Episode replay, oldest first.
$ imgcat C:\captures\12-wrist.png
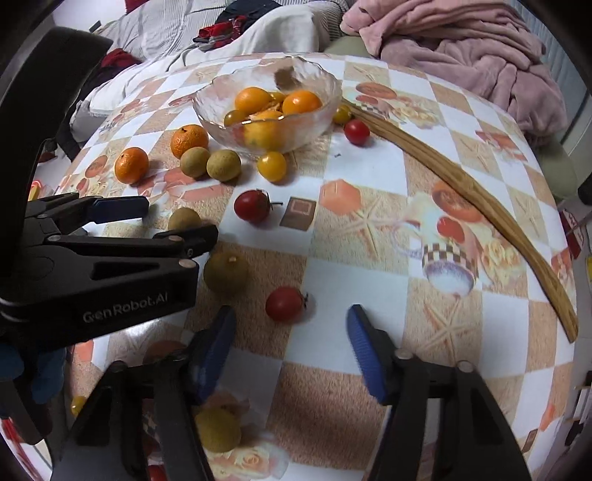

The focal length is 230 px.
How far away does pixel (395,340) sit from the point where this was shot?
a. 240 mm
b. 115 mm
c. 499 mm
b. 115 mm
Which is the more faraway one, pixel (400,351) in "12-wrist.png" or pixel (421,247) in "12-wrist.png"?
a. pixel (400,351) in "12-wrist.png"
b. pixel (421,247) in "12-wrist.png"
b. pixel (421,247) in "12-wrist.png"
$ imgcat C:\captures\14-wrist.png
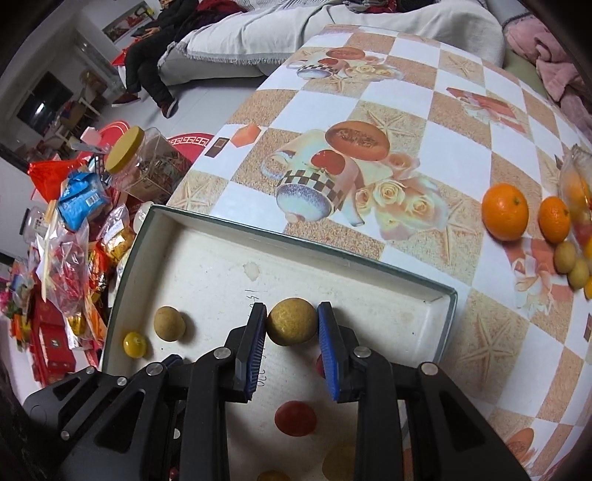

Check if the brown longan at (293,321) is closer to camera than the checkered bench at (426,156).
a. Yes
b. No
a. Yes
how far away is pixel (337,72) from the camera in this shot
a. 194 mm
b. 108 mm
a. 194 mm
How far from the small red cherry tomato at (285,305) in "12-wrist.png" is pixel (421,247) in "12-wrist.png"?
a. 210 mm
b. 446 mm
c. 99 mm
c. 99 mm
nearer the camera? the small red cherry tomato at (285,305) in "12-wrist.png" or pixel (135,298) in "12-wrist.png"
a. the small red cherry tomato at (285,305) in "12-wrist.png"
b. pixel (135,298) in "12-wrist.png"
b. pixel (135,298) in "12-wrist.png"
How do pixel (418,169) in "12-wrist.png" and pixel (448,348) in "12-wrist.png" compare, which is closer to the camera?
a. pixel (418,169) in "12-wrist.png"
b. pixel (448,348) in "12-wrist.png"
b. pixel (448,348) in "12-wrist.png"
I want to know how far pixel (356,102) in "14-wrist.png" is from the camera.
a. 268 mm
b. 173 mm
b. 173 mm
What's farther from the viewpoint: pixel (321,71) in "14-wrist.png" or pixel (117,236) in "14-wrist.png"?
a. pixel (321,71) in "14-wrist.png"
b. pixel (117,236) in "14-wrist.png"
b. pixel (117,236) in "14-wrist.png"
